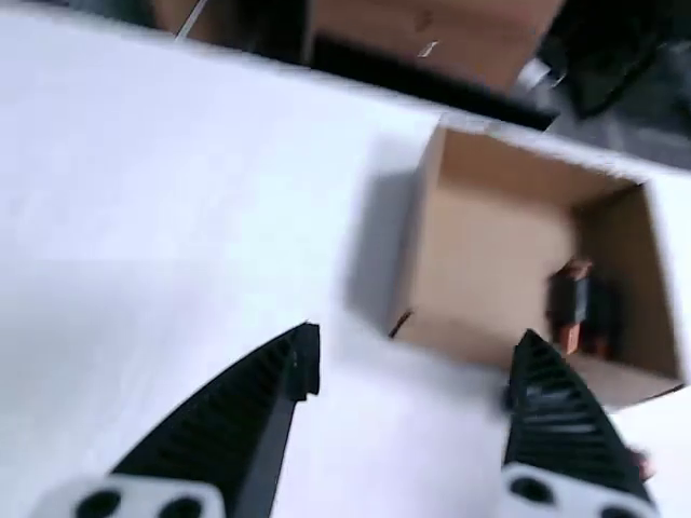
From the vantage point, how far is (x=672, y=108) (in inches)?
62.89

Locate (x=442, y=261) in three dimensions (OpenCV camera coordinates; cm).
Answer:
(6.4, 0.2, 32.3)

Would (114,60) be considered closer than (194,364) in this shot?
No

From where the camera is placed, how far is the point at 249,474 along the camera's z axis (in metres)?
0.083

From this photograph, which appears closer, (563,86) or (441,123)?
(441,123)

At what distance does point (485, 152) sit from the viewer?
13.75 inches

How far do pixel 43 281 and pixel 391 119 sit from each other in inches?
10.61

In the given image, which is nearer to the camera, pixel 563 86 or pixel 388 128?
pixel 388 128

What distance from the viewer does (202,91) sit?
1.236ft

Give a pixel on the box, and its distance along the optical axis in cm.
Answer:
[486,259], 33.0 cm

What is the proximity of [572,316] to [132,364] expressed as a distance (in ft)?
0.845

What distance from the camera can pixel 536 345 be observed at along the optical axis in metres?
0.120

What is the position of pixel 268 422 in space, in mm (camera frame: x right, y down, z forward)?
(-15, 32, 95)

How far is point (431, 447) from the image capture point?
0.856 feet

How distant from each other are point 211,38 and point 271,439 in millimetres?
1290

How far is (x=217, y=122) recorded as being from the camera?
1.186 feet

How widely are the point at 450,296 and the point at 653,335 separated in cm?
11.6

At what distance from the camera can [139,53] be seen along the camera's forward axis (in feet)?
1.272
